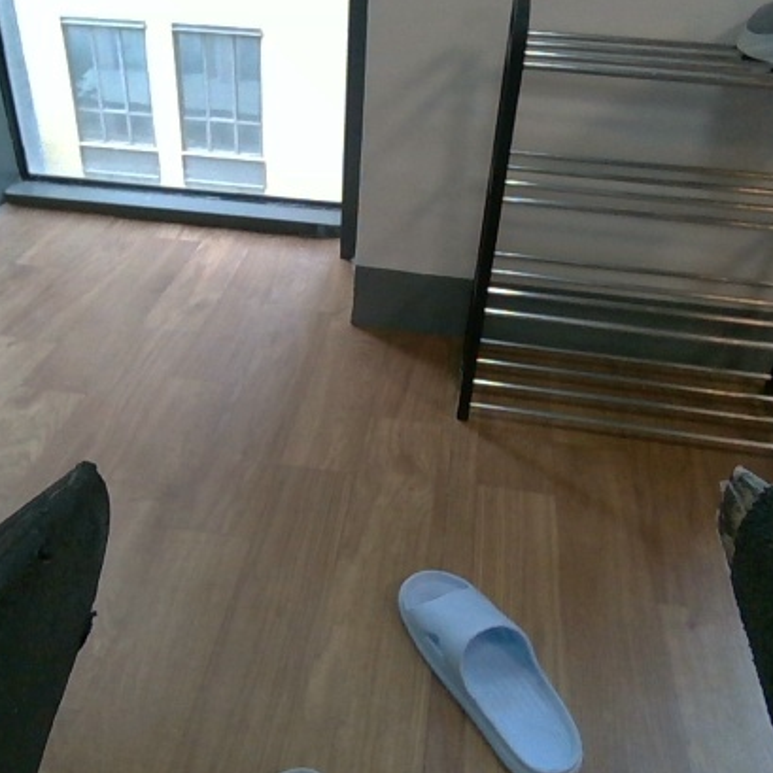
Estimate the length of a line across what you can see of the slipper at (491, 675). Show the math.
True span ≈ 8.4 cm
Edges: (458, 700), (530, 646)
Apparent span = √((530 − 458)² + (700 − 646)²) = 90 px
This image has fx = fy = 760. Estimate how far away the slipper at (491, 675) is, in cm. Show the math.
Depth = focal length × true span / apparent span = 760 × 8.4 / 90 = 70.9 cm
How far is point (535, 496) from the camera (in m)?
0.887
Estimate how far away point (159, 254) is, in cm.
140.0
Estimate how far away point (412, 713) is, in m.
0.669
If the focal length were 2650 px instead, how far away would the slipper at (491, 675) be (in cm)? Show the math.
Depth = focal length × true span / apparent span = 2650 × 8.4 / 90 = 247.3 cm
